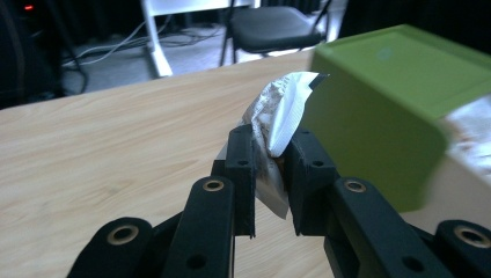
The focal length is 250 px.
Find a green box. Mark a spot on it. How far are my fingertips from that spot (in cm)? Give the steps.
Where the fingertips would meet: pixel (267, 155), depth: about 11.4 cm
Green box: pixel (407, 75), depth: about 20.5 cm
Forward = object depth - fingertip depth = 20.5 - 11.4 = 9.1 cm
Right of the fingertips: about 12.3 cm
Down from the fingertips: about -6.0 cm
Distance = sqrt(forward^2 + right^2 + down^2) = sqrt(9.1^2 + 12.3^2 + (-6.0)^2) = 16.4 cm
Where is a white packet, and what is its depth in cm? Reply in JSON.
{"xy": [273, 112], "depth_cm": 10.1}
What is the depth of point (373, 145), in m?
0.21
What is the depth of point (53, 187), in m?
0.27
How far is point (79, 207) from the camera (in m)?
0.25
